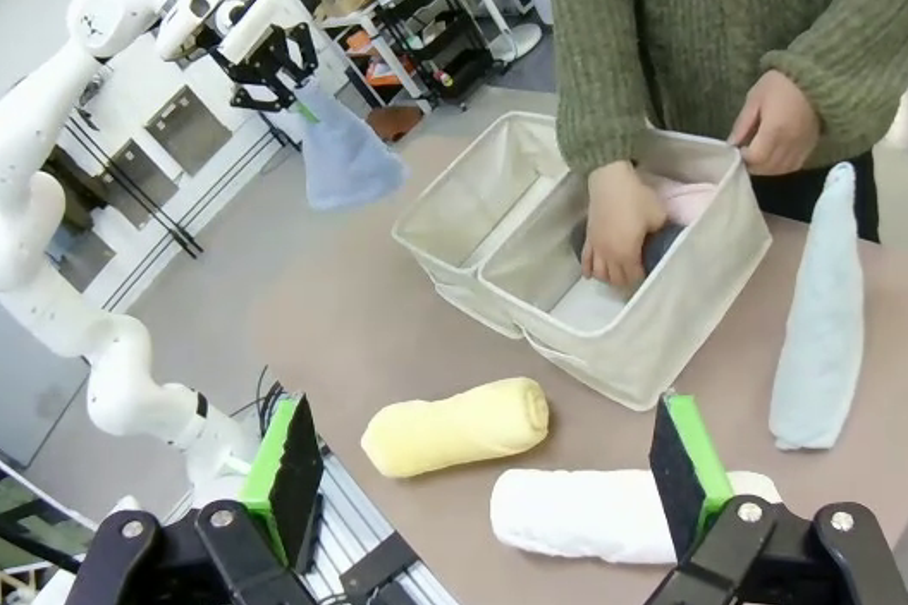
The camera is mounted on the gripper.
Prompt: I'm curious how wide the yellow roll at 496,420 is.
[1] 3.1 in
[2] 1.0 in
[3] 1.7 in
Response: [1]

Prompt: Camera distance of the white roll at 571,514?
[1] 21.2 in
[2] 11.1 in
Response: [1]

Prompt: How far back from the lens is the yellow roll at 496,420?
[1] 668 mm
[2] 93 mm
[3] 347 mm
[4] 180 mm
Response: [1]

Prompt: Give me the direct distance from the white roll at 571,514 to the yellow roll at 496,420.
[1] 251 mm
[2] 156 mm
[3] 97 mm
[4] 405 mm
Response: [2]

